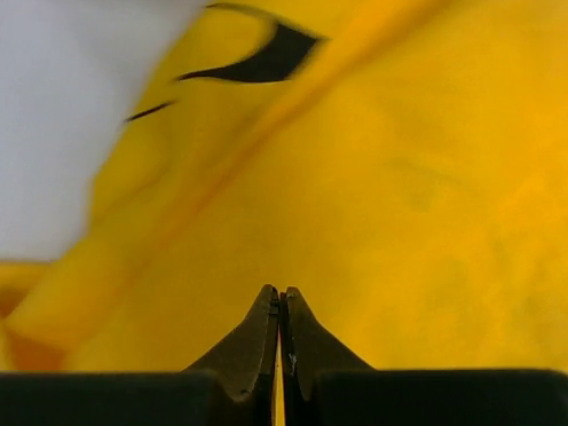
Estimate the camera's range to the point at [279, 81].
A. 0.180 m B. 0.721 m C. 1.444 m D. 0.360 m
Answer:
A
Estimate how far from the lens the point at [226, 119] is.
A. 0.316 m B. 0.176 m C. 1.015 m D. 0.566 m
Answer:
B
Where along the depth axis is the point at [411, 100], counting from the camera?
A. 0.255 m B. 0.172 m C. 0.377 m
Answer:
B
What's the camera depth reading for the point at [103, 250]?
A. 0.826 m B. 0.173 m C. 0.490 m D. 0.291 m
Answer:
B
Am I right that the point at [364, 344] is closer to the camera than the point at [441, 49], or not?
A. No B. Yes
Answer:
A
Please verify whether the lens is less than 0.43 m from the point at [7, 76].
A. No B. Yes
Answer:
B
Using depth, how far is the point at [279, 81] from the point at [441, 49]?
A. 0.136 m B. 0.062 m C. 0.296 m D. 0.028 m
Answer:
B
